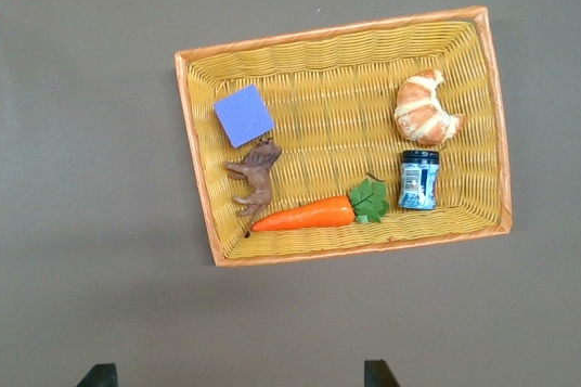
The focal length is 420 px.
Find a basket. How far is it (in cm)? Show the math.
Position in the image: (328, 82)
Opposite edges: (192, 162), (503, 118)
Size in the image = sqrt((503 - 192)^2 + (162 - 118)^2) = 314 px
Physical size: about 39.5 cm
Depth = focal length * physical size / size in the image = 420 * 39.5 / 314 = 52.8 cm
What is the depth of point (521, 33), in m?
0.560
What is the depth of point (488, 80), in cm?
52.2
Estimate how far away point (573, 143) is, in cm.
57.3
